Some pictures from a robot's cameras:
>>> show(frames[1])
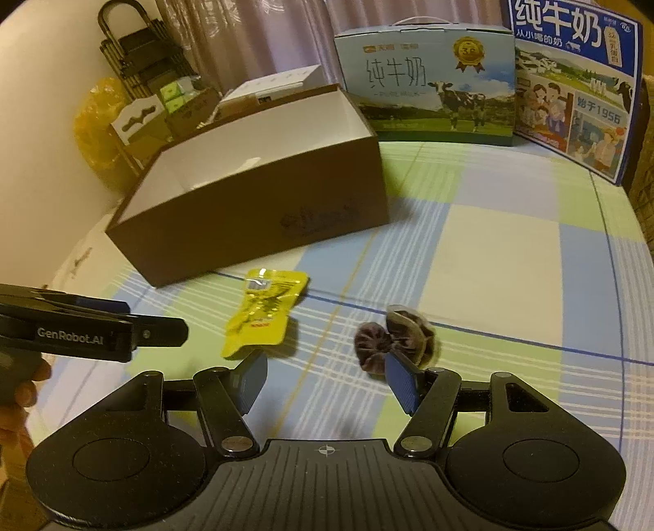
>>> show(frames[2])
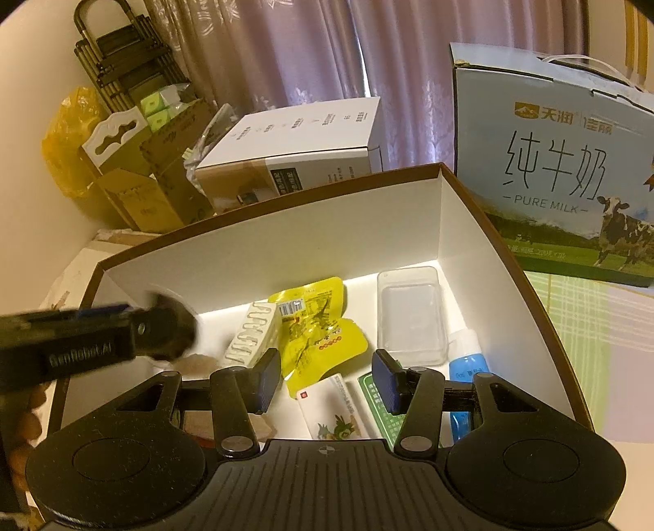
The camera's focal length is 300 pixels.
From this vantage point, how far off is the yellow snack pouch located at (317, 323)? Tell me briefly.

Roughly 0.266 m.

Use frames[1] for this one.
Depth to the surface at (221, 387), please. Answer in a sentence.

The camera is 0.083 m from the surface at (221, 387).

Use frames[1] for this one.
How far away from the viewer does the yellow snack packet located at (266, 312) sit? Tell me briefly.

Roughly 0.299 m from the viewpoint.

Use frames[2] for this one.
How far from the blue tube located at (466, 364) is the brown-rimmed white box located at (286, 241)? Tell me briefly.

Just about 0.180 m.

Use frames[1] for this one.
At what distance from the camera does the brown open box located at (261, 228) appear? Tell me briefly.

0.340 m.

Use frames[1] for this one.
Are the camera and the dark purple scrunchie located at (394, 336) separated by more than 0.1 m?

Yes.

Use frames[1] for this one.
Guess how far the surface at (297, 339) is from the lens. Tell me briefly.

Depth: 0.290 m.

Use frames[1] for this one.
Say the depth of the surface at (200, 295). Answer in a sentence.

It's roughly 0.363 m from the lens.

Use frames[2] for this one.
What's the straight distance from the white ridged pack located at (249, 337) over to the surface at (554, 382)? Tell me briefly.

Best guess: 0.220 m.

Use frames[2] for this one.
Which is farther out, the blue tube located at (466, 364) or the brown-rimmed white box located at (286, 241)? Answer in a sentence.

It's the brown-rimmed white box.

